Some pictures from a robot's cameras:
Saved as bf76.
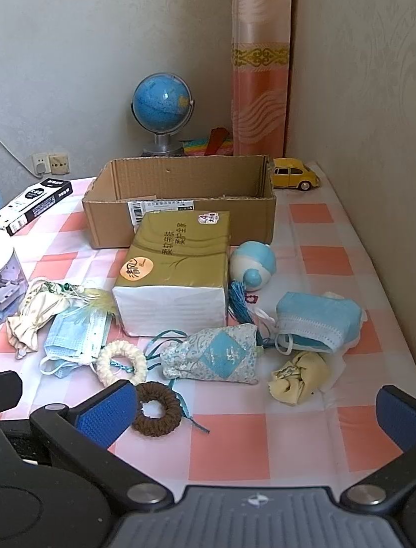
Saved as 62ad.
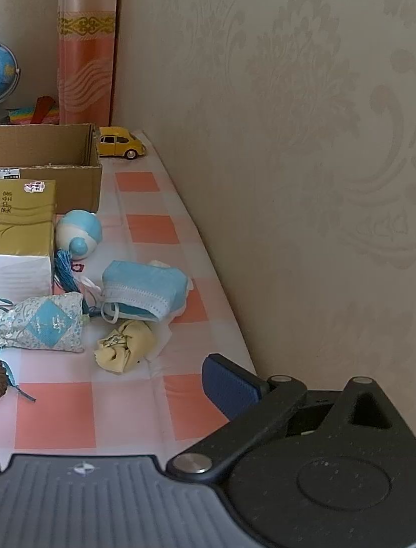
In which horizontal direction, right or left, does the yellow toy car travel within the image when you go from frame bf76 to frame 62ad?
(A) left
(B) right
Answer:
A
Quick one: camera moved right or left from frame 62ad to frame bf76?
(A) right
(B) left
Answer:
B
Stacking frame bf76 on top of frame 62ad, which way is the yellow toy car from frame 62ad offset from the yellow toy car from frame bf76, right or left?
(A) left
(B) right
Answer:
A
